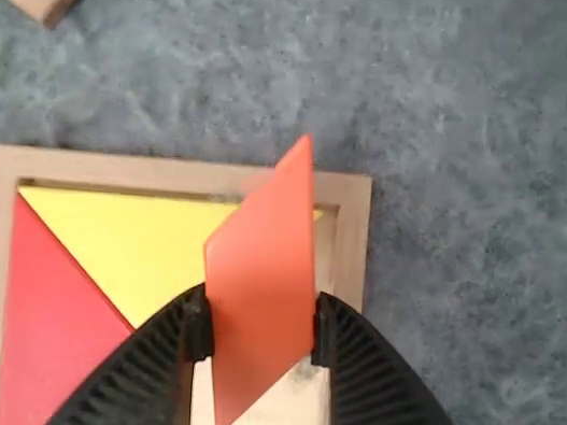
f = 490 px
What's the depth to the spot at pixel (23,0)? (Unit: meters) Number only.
0.159
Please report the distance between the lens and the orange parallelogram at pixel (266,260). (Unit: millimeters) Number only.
118
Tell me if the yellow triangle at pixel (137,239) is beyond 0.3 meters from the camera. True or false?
False
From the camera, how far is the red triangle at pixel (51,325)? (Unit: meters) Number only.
0.154
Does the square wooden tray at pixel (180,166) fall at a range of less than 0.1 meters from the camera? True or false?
False
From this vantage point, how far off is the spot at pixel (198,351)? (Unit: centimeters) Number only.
11.3
